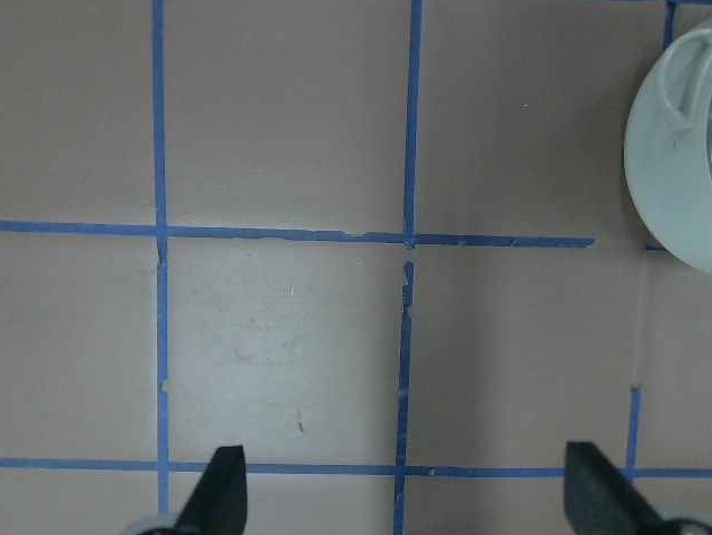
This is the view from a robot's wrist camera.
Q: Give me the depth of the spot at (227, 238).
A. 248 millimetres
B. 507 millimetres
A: B.
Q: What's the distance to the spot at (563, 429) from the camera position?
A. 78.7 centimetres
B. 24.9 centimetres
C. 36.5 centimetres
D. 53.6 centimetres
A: D.
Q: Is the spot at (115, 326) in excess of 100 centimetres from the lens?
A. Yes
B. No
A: B.
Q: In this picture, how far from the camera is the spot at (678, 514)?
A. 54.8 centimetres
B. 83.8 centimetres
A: A.
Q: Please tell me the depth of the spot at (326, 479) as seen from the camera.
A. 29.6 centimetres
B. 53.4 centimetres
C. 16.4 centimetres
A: B.
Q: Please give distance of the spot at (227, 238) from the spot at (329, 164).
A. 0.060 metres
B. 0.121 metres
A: B.
